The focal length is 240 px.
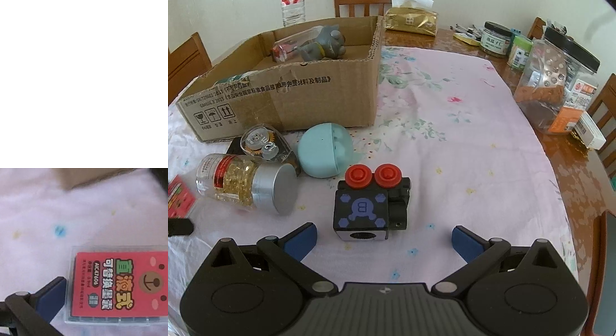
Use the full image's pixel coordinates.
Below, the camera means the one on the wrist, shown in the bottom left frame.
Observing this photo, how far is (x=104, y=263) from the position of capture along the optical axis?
0.483ft

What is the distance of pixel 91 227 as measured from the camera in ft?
0.588

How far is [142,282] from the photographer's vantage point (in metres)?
0.138

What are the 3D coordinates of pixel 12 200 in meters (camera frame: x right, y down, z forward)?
(-0.065, -0.043, 0.200)

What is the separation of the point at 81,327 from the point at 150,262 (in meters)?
0.060

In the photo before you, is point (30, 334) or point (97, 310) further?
point (97, 310)

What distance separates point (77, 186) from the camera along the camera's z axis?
19.3 cm

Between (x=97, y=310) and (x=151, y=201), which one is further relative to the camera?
(x=151, y=201)

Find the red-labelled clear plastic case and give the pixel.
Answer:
(133,284)

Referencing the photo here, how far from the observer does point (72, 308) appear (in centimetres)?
14.0

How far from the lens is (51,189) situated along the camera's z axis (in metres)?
0.199

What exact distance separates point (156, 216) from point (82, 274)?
0.075 metres

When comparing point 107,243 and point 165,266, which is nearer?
point 165,266

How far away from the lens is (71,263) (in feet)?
0.500

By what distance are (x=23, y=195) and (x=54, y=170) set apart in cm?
4.4

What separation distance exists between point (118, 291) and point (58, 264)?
53 mm

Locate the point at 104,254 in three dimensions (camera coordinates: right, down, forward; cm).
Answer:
(1.3, 0.2, 14.9)

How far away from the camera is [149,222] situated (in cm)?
17.2
